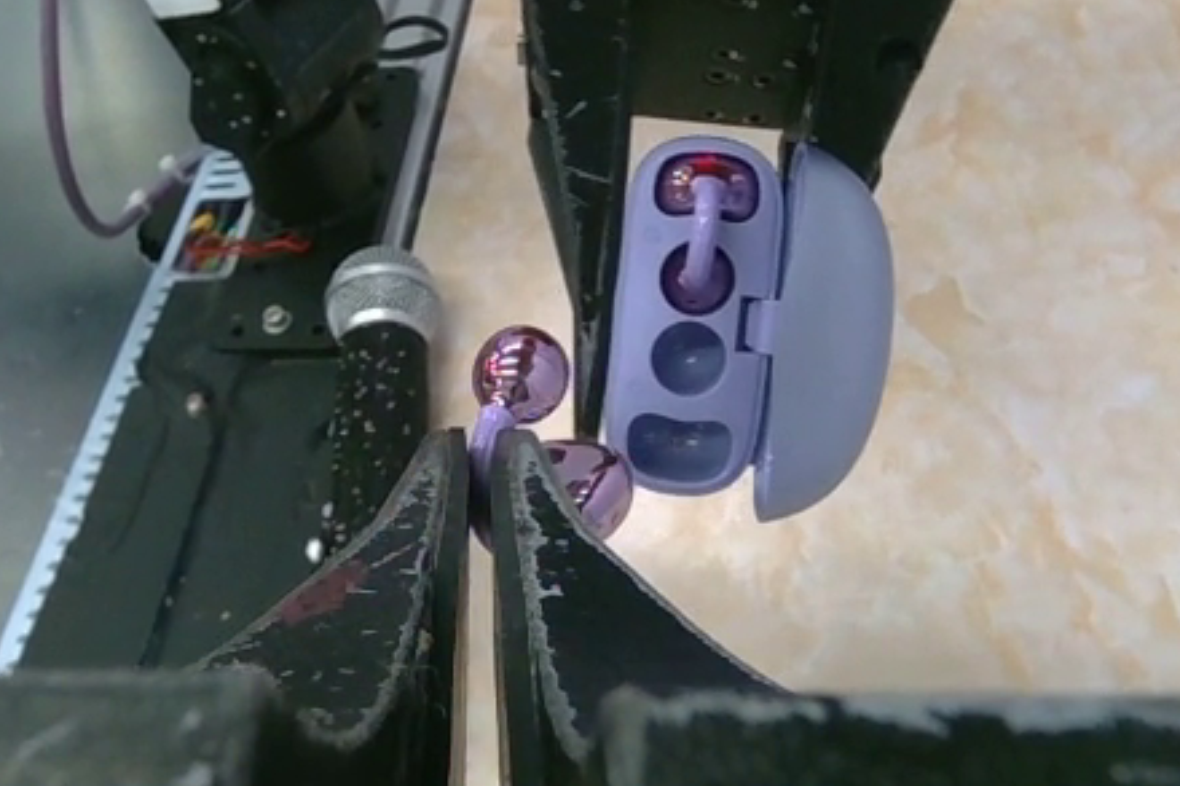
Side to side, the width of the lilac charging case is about 4.6 centimeters.
